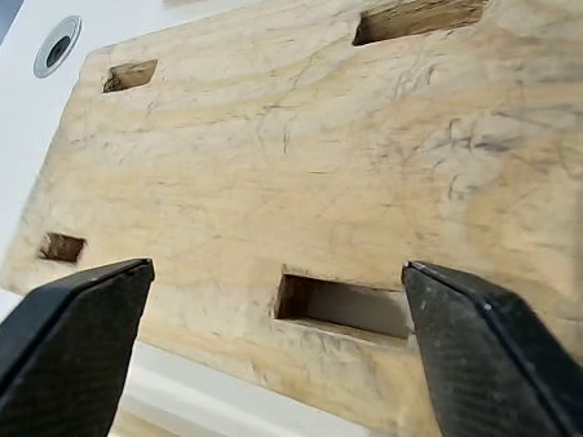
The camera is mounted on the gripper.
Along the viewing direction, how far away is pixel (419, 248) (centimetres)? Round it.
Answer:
10
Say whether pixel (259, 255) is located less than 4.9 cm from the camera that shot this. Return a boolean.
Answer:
False
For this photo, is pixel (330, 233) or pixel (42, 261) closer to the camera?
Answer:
pixel (330, 233)
